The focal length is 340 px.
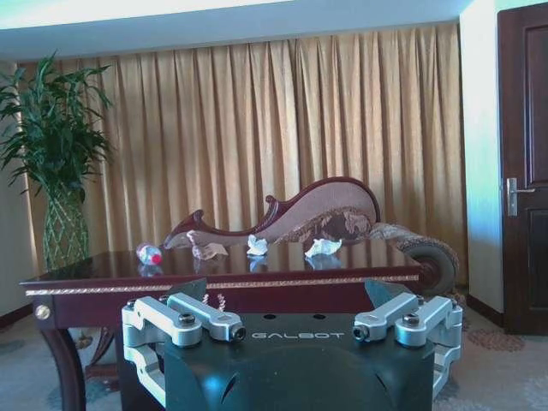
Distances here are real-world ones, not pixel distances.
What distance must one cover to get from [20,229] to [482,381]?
147.71 inches

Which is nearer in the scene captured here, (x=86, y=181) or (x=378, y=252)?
(x=378, y=252)

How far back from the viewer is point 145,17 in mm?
2301

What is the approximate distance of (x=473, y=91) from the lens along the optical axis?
242.6 centimetres

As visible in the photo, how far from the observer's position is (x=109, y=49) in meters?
2.85

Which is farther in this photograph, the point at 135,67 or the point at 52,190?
the point at 135,67

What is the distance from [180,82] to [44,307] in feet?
8.33

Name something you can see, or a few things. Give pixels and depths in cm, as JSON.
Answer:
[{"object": "bottle", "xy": [150, 254], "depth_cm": 108.2}]

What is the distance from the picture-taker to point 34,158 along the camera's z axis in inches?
93.81

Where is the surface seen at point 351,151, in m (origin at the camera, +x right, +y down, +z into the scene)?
(0.739, -0.511, 3.074)

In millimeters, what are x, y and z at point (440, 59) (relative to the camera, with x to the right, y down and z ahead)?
(1516, -1326, 2976)

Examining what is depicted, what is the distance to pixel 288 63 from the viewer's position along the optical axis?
9.883 ft

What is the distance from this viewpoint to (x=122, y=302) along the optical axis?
3.203ft

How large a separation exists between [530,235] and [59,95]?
3404mm

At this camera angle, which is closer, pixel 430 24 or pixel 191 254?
pixel 191 254

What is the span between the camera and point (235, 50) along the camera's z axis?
9.979 feet

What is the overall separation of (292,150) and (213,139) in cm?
73.6

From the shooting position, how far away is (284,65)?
9.856 feet
